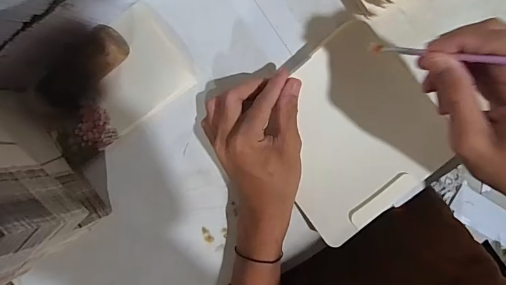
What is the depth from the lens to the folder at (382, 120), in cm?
36.6
